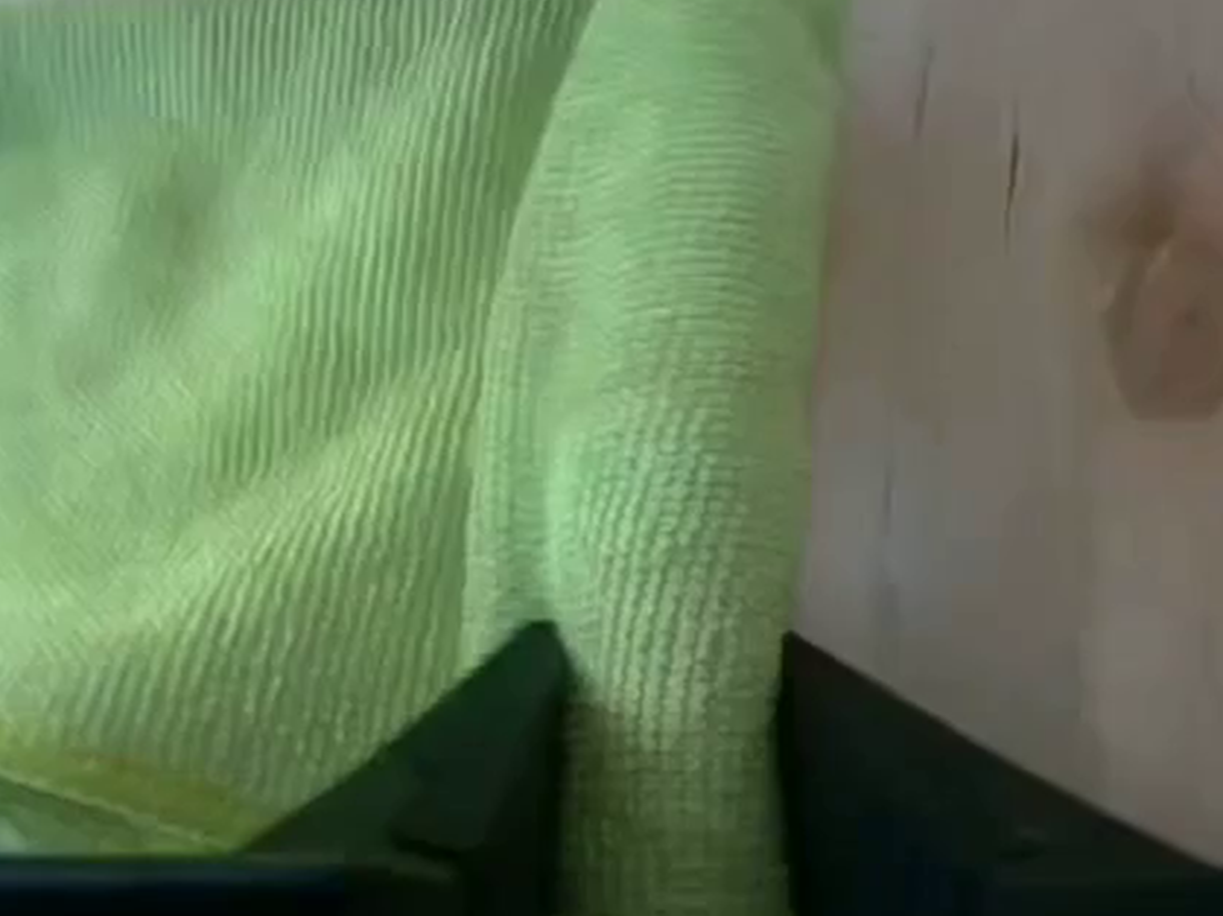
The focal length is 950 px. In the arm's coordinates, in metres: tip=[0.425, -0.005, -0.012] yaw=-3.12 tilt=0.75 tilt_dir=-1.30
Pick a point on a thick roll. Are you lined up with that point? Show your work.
Thick roll: pixel (649, 476)
Spot straight below the gripper: (672, 675)
Error right in the picture ≈ 0.001 m
Error up in the picture ≈ 0.016 m
Picture right, in the arm's axes = (cos(yaw), sin(yaw)) = (cos(-3.12), sin(-3.12)) = (-1.000, -0.022)
Picture up, in the arm's axes = (-sin(yaw), cos(yaw)) = (0.022, -1.000)
Move = error right × picture right + error up × picture up = 0.001 × (-1.000, -0.022) + 0.016 × (0.022, -1.000) = (-0.001, -0.016) m
Target = tip + move = (0.425, -0.005) + (-0.001, -0.016) = (0.424, -0.021) m
Distance to move = √((-0.001)² + (-0.016)²) = 0.016 m
Lined up (within 0.02 m)? 0.016 < 0.02, so yes
